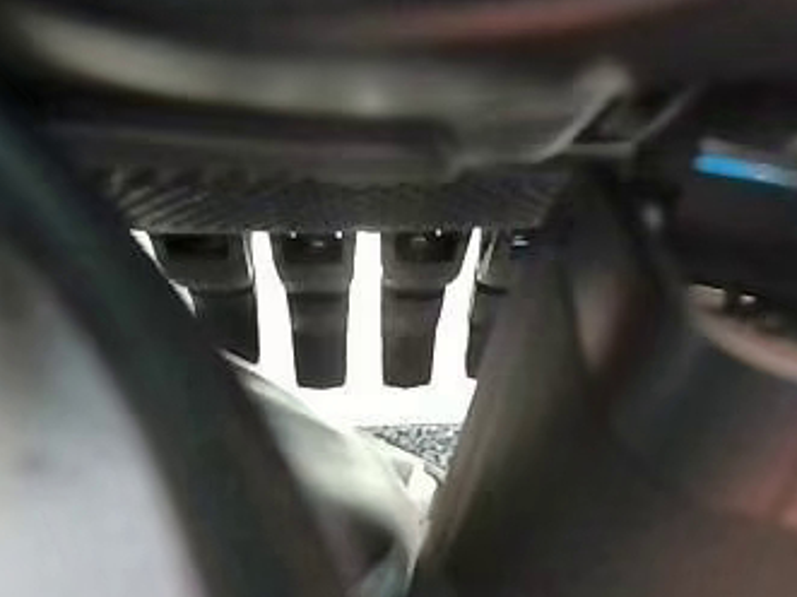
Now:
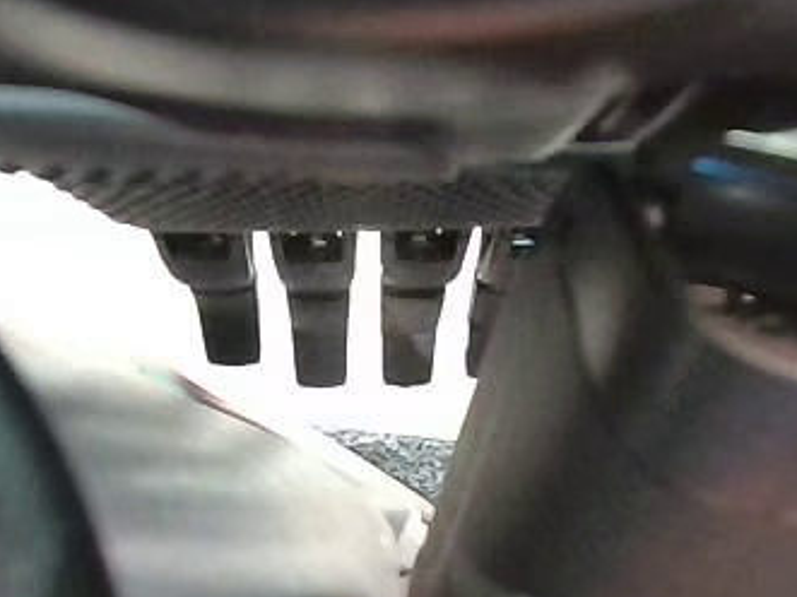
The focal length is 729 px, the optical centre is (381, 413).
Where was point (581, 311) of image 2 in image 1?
on the gripper
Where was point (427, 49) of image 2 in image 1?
on the gripper
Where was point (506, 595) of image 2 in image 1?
on the gripper
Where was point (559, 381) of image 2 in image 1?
on the gripper
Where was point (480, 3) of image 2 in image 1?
on the gripper
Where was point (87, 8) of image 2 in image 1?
on the gripper
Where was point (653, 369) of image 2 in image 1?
on the gripper
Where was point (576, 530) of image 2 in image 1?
on the gripper
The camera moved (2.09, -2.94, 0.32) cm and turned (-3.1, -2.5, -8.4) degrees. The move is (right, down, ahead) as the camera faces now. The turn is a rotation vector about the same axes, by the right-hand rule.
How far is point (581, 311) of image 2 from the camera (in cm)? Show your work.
Same point in image 1: it moves with the camera, so can't triangulate
Depth ≈ 6.3 cm
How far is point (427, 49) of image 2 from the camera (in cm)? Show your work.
Same point in image 1: it moves with the camera, so can't triangulate
Depth ≈ 5.2 cm
